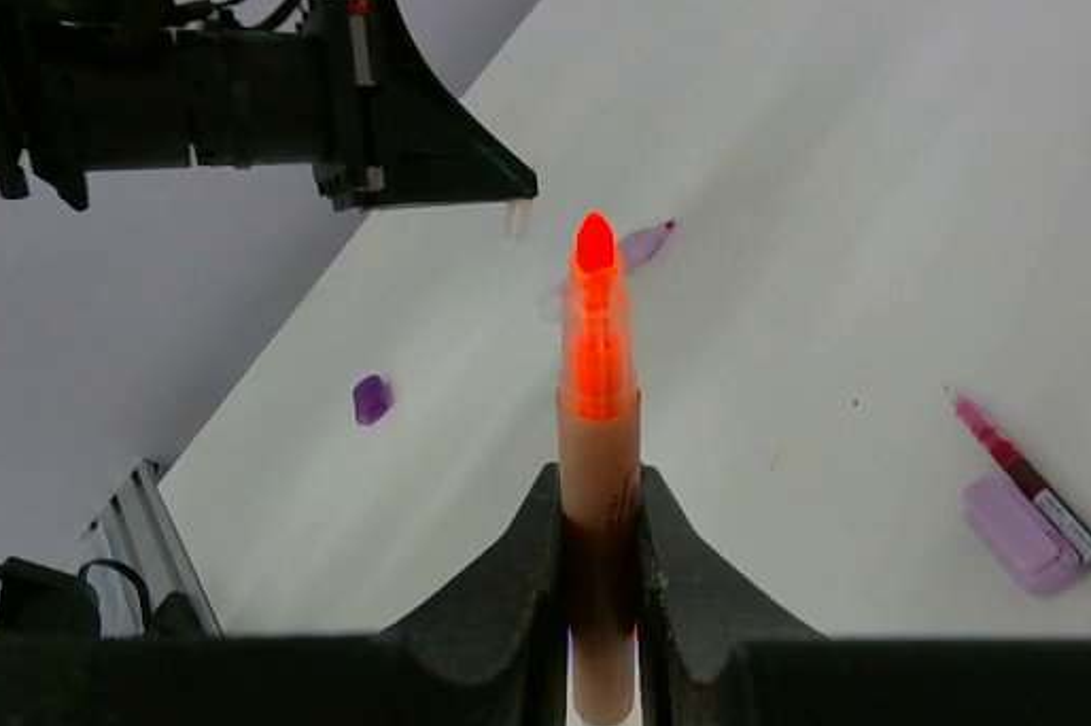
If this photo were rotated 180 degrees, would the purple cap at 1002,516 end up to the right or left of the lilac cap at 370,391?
left

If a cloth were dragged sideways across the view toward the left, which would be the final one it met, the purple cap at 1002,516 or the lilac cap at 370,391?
the lilac cap

